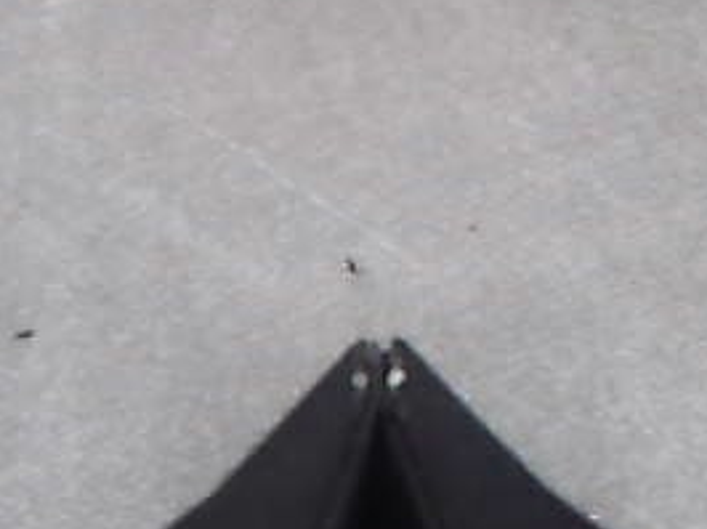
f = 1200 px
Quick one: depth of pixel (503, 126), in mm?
I'd estimate 294 mm.
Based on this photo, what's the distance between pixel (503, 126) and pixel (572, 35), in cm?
Just about 4.1 cm.
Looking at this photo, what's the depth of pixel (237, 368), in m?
I'd estimate 0.254 m.
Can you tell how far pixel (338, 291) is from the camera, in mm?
Depth: 265 mm.
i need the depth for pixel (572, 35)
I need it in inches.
Somewhere near 12.4 in.
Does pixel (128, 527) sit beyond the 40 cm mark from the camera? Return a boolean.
False
